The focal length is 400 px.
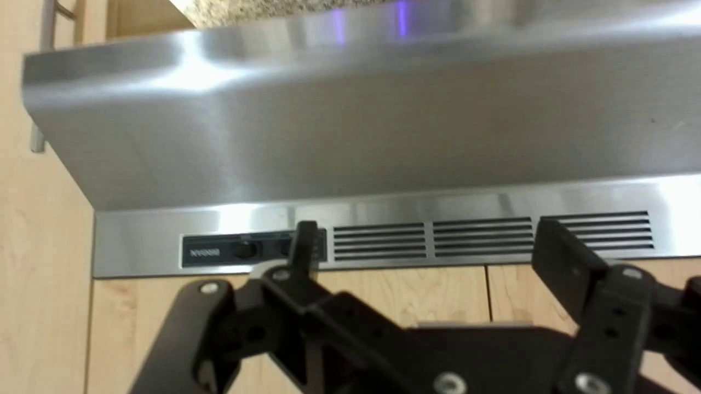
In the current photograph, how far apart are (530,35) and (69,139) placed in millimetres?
331

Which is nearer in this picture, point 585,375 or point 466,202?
point 585,375

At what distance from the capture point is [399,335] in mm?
85

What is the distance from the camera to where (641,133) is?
27.7cm

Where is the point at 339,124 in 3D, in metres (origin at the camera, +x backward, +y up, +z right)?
(-0.282, 0.052, -0.010)

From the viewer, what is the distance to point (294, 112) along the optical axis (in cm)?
27.4

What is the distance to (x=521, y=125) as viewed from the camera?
0.27 metres

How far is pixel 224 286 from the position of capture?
10.8 centimetres

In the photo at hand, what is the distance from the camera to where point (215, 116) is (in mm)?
281

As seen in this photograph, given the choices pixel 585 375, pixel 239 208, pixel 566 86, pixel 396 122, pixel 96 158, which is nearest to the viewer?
pixel 585 375

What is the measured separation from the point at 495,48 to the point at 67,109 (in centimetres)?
29.0

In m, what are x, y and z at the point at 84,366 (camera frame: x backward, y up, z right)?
(-0.380, -0.159, -0.253)

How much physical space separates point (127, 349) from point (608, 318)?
409 millimetres

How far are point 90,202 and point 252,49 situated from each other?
252 mm

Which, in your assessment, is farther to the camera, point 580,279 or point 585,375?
point 580,279

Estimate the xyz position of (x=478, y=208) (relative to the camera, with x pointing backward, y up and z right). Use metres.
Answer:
(-0.343, -0.009, 0.107)

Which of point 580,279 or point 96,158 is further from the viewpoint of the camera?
point 96,158

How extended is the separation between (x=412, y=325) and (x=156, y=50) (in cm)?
28.4

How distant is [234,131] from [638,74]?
0.857 ft

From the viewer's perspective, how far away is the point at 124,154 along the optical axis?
0.32 metres

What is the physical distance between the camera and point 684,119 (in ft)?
0.87

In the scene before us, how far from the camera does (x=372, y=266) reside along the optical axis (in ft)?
1.16

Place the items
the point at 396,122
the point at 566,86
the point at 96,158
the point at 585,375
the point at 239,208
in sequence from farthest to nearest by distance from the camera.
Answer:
the point at 239,208 > the point at 96,158 > the point at 396,122 > the point at 566,86 > the point at 585,375
